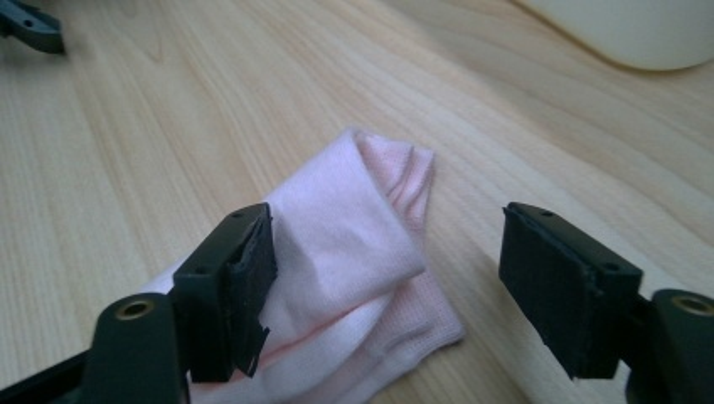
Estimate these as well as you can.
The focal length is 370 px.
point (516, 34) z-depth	15.3 centimetres
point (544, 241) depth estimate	7.5 centimetres
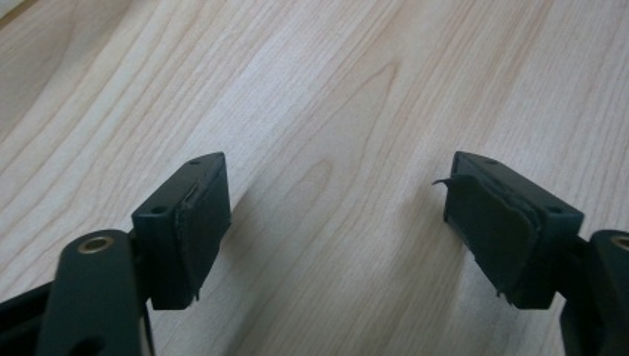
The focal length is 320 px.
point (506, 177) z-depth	7.7 centimetres
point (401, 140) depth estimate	11.3 centimetres
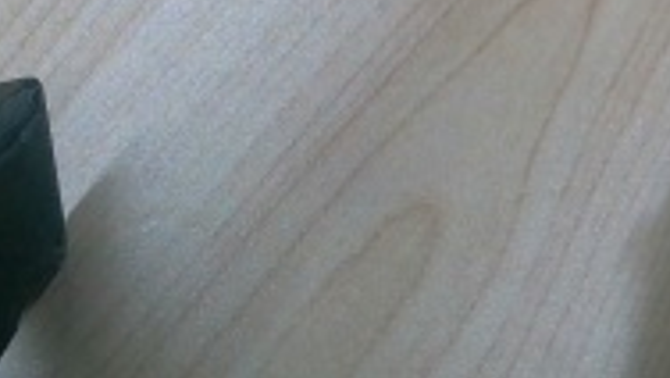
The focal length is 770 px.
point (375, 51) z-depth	10.6 centimetres
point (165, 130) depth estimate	10.3 centimetres
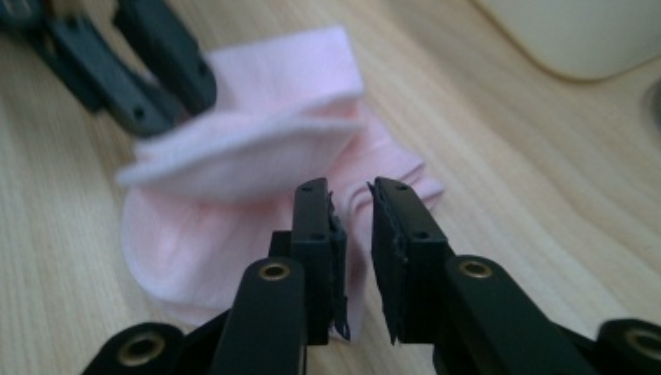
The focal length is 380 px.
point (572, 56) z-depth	15.7 centimetres
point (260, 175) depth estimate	10.1 centimetres
